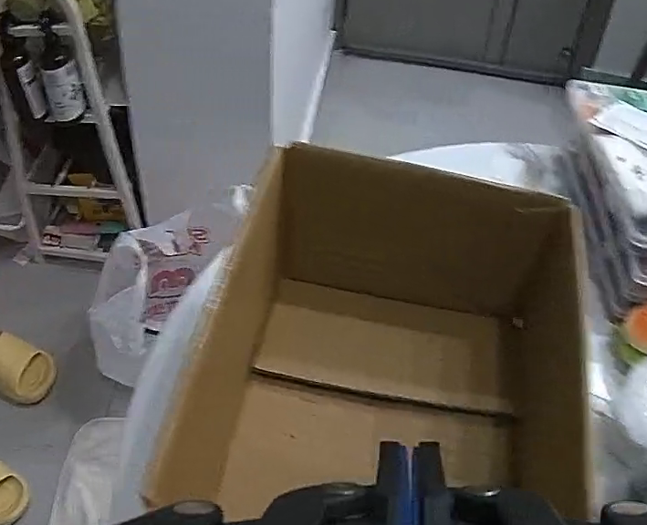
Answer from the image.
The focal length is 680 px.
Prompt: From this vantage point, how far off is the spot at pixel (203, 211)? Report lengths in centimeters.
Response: 111.5 centimeters

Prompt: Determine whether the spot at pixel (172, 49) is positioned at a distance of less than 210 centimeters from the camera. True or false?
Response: true

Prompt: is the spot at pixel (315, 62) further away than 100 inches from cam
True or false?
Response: false

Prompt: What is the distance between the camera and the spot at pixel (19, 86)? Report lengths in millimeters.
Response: 1010 millimeters

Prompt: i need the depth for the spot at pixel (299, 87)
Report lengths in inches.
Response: 55.2 inches

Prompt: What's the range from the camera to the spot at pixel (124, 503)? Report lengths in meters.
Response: 0.310 meters

